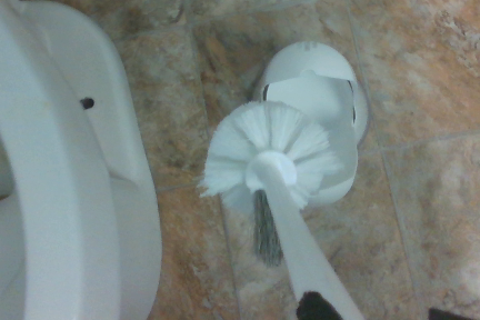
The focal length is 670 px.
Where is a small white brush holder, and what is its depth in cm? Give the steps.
Location: (307, 76)
Opposite edges: (285, 48), (352, 179)
Apparent size = √((352 - 285)² + (179 - 48)²) = 147 px
Actual size ≈ 13.8 cm
Depth = focal length × actual size / apparent size = 670 × 13.8 / 147 = 62.9 cm
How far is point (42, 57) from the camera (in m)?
0.514
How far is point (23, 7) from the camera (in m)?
0.859
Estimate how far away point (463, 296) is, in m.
0.734
